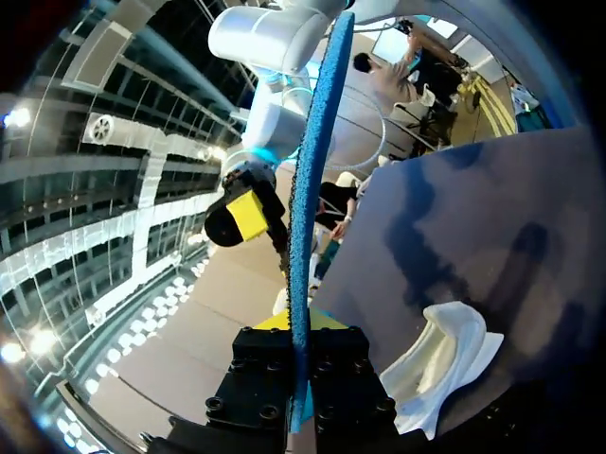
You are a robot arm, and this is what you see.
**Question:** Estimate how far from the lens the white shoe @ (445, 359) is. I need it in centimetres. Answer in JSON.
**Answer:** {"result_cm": 13.3}

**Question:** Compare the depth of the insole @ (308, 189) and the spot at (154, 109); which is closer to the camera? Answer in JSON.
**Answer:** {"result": "insole @ (308, 189)"}

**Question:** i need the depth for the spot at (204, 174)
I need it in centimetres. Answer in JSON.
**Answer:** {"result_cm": 593.8}

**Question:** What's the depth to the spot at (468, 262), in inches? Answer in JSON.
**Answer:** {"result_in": 9.4}

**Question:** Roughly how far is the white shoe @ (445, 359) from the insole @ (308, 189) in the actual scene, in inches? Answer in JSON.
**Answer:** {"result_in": 8.6}

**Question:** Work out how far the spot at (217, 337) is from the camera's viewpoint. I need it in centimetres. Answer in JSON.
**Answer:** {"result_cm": 186.4}

